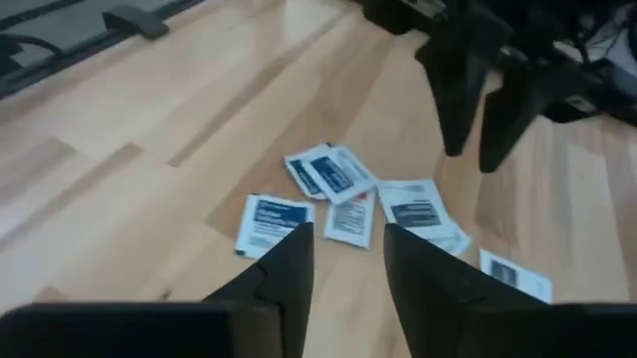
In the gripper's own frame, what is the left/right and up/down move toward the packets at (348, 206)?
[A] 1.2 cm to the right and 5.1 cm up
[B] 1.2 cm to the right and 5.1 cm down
B
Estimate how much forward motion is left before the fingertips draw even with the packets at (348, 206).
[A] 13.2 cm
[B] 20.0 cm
A
